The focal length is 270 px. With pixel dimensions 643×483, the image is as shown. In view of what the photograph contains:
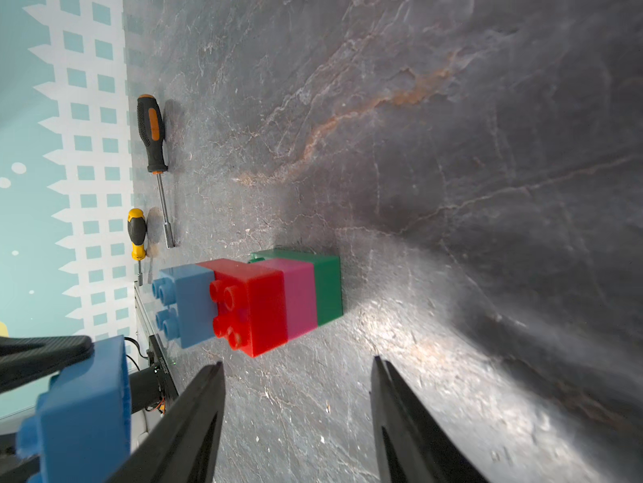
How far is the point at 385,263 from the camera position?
0.129m

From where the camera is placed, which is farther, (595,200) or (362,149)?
(362,149)

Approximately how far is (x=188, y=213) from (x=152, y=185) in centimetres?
18.6

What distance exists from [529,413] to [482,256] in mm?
49

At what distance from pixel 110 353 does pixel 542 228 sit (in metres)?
0.162

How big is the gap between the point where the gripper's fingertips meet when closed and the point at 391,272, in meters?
0.060

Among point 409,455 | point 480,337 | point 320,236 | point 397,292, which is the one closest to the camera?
point 409,455

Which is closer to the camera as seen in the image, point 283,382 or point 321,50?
point 321,50

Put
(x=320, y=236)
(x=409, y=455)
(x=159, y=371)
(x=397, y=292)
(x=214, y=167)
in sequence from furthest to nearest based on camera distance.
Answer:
(x=159, y=371) > (x=214, y=167) > (x=320, y=236) > (x=397, y=292) > (x=409, y=455)

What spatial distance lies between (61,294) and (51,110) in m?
0.388

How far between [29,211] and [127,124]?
263 millimetres

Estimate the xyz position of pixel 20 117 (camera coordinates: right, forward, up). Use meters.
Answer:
(-0.573, 0.445, 0.219)

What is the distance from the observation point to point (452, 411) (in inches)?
4.56

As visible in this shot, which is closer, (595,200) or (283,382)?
(595,200)

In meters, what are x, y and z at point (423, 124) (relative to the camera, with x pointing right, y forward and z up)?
(0.039, 0.109, 0.043)

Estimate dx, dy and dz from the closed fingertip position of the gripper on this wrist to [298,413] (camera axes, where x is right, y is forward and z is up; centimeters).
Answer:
(-1.2, 9.7, -6.5)

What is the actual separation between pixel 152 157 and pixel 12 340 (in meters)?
0.296

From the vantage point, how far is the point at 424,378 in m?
0.122

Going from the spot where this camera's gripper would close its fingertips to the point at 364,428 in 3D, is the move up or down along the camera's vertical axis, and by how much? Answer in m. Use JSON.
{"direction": "down", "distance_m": 0.044}

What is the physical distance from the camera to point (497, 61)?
9.1cm

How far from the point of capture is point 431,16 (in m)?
0.103

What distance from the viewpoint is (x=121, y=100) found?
0.544 meters

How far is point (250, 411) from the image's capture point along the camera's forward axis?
0.247m

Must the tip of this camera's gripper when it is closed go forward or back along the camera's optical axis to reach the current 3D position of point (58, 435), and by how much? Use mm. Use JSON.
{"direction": "back", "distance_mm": 26}

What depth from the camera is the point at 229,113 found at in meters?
0.217

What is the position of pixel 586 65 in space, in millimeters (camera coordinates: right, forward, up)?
(70, 79, 44)

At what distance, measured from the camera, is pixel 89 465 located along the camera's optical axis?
0.242 ft
